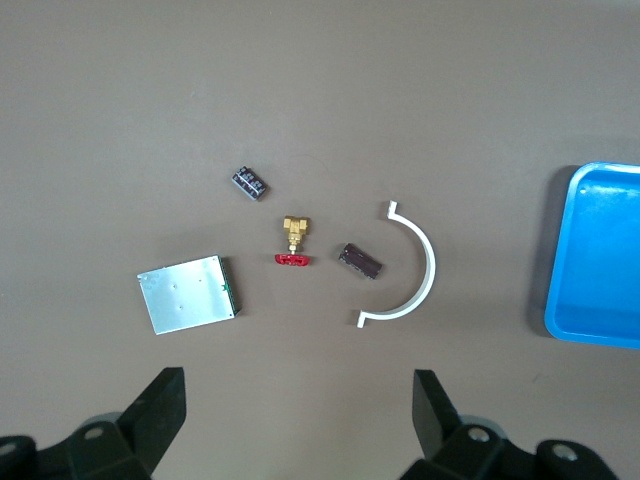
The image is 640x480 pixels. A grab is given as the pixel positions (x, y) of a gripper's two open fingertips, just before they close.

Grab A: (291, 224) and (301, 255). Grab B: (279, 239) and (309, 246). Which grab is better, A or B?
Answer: B

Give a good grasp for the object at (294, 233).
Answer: [[282, 238], [309, 241]]

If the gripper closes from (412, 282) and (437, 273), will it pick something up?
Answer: Yes

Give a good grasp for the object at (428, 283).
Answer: [[416, 274], [436, 279]]

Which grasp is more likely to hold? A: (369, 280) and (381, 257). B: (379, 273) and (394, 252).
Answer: A

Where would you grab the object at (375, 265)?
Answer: [[352, 272], [368, 246]]

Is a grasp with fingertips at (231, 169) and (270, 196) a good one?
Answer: Yes

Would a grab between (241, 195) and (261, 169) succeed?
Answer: Yes

